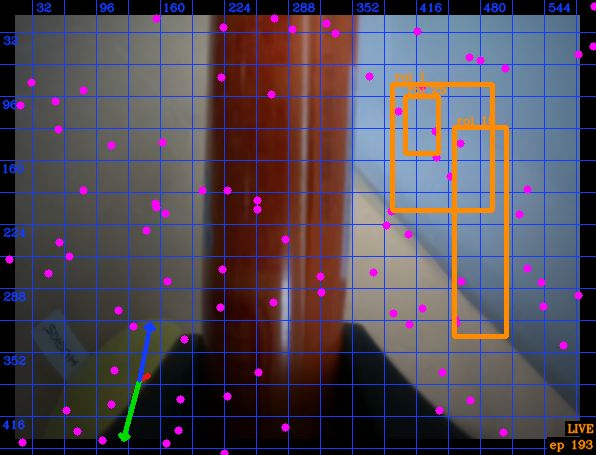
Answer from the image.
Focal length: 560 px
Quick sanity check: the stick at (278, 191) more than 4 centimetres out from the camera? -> Yep.
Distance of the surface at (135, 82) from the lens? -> 48.8 centimetres, roughly.
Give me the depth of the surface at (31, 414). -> 33.3 centimetres or so.
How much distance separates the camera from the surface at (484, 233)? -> Estimated at 44.3 centimetres.
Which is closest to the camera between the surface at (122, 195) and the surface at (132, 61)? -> It's the surface at (122, 195).
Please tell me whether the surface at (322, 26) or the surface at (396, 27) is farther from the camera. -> The more distant is the surface at (396, 27).
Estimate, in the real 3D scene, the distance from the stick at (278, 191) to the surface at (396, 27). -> Around 35.1 centimetres, point to point.
